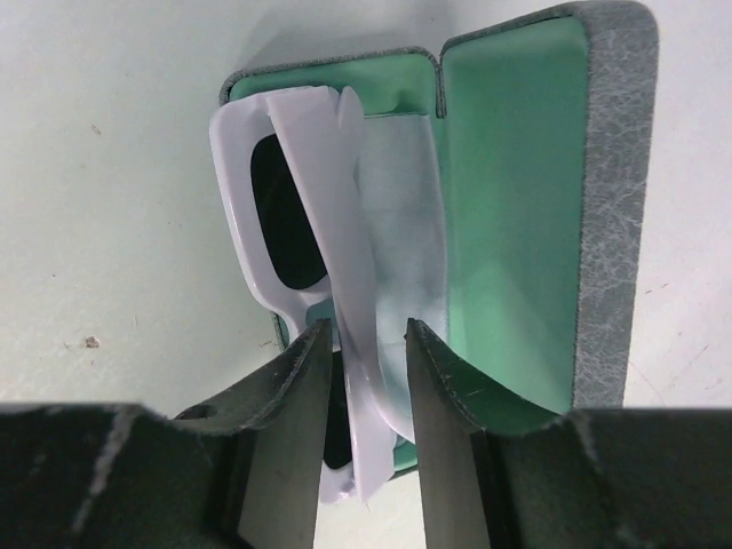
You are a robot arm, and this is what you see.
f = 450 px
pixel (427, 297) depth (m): 0.162
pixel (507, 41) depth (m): 0.098
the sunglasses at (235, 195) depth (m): 0.121
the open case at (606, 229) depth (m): 0.090
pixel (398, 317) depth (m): 0.167
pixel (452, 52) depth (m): 0.123
